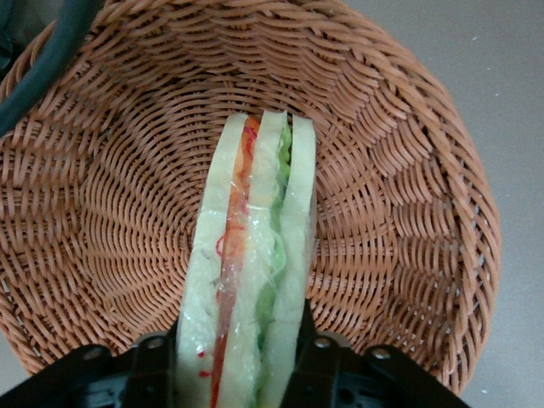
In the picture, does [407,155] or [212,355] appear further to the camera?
[407,155]

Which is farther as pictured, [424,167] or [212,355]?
[424,167]

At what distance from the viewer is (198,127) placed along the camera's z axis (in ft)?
0.666

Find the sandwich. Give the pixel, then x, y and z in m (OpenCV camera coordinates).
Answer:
(252,289), at (-0.008, 0.029, 0.118)

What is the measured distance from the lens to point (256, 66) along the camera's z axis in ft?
0.597

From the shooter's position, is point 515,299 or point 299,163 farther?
point 515,299

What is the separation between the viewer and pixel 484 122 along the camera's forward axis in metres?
0.187

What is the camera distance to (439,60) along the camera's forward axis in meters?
0.184

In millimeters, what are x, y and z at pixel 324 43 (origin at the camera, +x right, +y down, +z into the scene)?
(22, -74, 148)

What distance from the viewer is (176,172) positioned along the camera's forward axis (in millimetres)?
211

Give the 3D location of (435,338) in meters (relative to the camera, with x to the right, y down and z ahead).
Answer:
(0.083, 0.067, 0.168)

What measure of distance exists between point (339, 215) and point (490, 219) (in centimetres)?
7.8

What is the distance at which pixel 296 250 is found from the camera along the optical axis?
0.412 ft

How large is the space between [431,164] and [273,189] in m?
0.078

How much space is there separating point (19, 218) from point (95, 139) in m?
0.069

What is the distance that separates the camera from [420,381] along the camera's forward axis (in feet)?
0.309

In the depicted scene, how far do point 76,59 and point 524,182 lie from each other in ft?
0.849

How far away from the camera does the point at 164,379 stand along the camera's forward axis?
90mm
